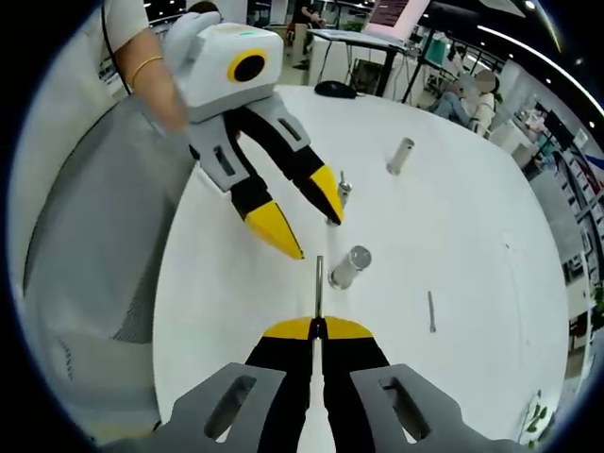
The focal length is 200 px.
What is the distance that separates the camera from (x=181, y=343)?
148 millimetres

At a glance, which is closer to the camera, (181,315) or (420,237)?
(181,315)

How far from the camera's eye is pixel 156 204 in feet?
0.755

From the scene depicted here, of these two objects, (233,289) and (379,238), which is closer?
(233,289)

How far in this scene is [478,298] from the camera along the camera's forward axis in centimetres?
20.7

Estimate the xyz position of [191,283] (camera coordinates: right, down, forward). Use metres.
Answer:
(-0.131, 0.058, 0.182)

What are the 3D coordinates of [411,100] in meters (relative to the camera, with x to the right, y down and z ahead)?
(1.065, -1.389, 1.626)

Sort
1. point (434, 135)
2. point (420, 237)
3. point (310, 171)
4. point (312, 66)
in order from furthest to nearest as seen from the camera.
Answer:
point (312, 66)
point (434, 135)
point (420, 237)
point (310, 171)

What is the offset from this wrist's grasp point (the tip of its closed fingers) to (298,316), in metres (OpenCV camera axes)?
(-0.018, 0.023, 0.056)

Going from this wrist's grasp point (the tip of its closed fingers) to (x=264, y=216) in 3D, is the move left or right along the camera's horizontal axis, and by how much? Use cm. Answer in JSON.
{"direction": "left", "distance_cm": 3.5}

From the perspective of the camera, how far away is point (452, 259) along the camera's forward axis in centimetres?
23.4

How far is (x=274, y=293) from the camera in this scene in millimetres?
191

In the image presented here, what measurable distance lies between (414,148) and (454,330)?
34.3 cm

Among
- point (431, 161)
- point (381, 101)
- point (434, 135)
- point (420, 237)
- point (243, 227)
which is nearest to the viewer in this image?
point (243, 227)

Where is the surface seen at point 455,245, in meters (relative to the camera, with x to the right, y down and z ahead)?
(0.215, 0.024, 0.246)

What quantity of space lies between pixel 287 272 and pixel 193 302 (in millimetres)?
107

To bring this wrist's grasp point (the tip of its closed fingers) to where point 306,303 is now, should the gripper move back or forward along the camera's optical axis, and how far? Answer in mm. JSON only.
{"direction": "forward", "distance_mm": 64}

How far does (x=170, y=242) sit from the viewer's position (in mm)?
200

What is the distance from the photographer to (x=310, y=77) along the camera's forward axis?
5.527 feet

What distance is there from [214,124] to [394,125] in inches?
16.00

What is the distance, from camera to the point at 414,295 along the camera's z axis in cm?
20.3

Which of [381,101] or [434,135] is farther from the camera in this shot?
[381,101]

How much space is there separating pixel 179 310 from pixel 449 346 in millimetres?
316

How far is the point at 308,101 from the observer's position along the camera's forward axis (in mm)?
395

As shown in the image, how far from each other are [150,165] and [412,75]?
79.16 inches

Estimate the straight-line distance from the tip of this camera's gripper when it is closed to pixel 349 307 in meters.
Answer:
0.077

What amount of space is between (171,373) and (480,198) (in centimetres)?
58.8
